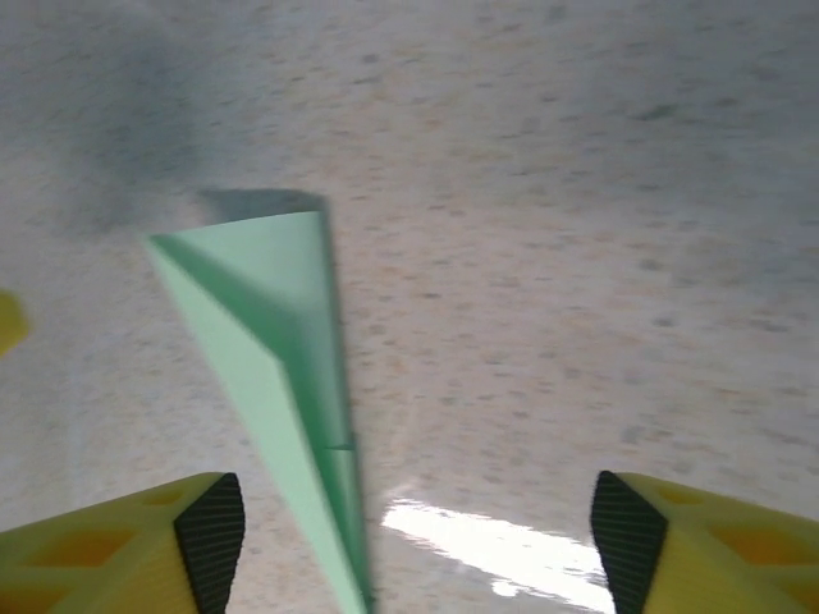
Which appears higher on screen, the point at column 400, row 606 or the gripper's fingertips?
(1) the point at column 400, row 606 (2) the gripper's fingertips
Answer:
2
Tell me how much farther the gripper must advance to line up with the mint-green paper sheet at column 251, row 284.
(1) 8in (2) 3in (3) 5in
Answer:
3
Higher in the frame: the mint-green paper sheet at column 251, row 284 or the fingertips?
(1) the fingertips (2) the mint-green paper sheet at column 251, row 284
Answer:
2
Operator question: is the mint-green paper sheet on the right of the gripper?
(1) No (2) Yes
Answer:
1
